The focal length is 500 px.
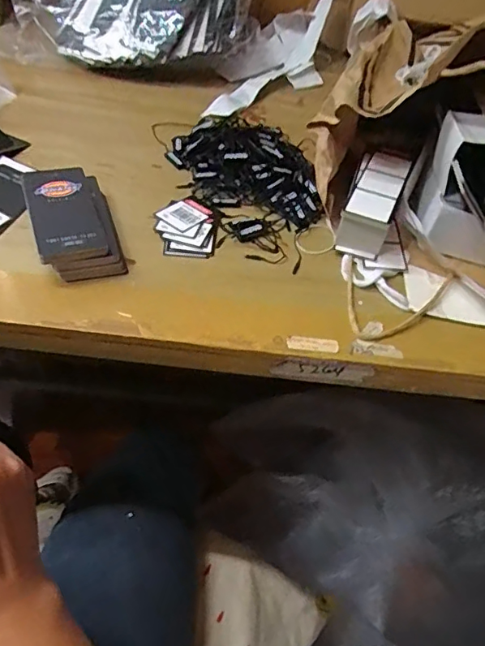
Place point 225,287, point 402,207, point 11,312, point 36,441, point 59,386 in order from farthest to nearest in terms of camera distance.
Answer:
point 36,441, point 59,386, point 402,207, point 225,287, point 11,312

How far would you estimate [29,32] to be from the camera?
2.019ft

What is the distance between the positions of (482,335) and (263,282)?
174mm

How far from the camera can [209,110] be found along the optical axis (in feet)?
1.915

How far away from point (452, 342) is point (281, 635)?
36.5cm

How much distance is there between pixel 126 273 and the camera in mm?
392

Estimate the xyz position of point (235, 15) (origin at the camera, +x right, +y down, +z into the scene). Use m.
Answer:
(-0.009, -0.368, 0.623)

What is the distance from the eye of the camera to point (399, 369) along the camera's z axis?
374 mm

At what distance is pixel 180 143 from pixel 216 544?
1.428 ft

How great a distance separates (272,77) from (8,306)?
475 millimetres

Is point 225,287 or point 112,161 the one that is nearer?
point 225,287

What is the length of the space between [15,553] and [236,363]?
19.1cm

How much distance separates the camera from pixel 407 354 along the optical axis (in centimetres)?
38.0

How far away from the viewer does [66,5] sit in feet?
1.991

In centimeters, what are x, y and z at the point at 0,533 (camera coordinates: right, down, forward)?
(-11.4, 9.9, 23.0)

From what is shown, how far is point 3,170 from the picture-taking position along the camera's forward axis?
46.0 centimetres

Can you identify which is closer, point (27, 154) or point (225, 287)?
point (225, 287)

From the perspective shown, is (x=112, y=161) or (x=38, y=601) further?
(x=112, y=161)

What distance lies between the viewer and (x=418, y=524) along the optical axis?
76.2 cm

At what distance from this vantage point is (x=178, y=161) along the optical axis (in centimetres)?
51.1

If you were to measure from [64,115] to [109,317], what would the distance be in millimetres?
309

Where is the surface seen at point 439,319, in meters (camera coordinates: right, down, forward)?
(0.154, -0.003, 0.402)

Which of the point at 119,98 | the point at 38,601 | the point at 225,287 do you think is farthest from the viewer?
the point at 119,98
